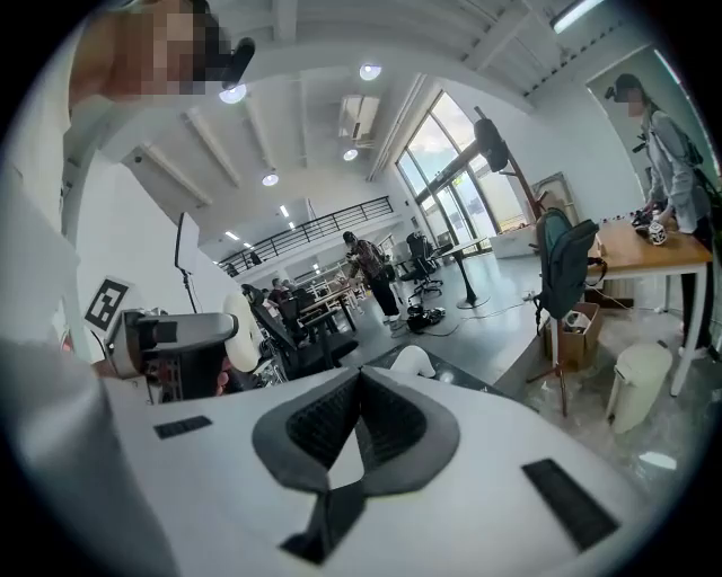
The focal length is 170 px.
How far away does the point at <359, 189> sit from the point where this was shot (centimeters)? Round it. 659 cm
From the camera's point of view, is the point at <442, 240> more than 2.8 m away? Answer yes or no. yes
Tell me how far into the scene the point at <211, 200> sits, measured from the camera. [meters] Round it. 5.18 m
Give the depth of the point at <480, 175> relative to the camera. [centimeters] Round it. 331 cm
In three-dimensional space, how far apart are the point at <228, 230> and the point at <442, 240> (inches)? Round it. 323 in
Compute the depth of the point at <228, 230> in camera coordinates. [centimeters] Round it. 568 cm
